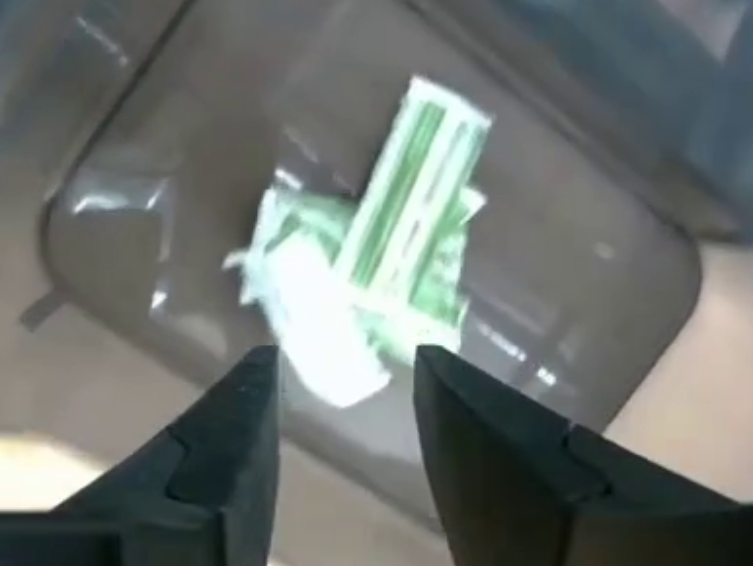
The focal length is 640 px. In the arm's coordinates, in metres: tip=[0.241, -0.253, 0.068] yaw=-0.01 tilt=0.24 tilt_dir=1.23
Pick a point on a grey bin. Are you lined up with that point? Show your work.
Grey bin: pixel (71, 157)
Going straight down, the gripper lands at: (319, 312)
Offset right in the picture ≈ -0.065 m
Offset up in the picture ≈ 0.041 m
Picture right, in the arm's axes = (cos(yaw), sin(yaw)) = (cos(-0.01), sin(-0.01)) = (1.000, -0.010)
Picture up, in the arm's axes = (-sin(yaw), cos(yaw)) = (0.010, 1.000)
Move = offset right × picture right + offset up × picture up = -0.065 × (1.000, -0.010) + 0.041 × (0.010, 1.000) = (-0.065, 0.042) m
Target = tip + move = (0.241, -0.253) + (-0.065, 0.042) = (0.176, -0.211) m
Distance to move = √((-0.065)² + 0.042²) = 0.077 m
Lined up (within 0.02 m)? 0.077 ≥ 0.02, so no
